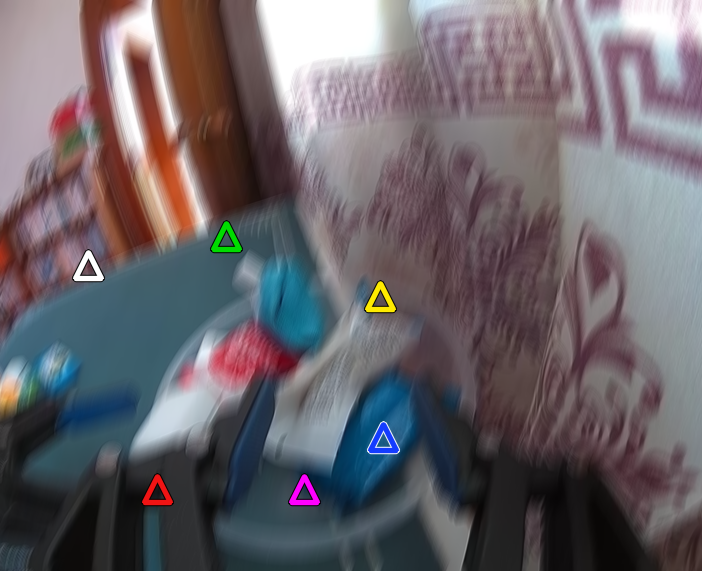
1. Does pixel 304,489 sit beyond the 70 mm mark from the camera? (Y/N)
Y.
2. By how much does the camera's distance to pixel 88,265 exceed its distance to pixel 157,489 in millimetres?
1232 mm.
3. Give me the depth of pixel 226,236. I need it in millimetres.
546 mm.
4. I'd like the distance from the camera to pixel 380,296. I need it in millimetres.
271 mm.
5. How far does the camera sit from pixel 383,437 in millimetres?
163 mm.
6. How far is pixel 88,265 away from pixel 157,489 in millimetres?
1825 mm.
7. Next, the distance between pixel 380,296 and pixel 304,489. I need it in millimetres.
164 mm.
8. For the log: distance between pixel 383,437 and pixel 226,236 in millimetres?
485 mm.
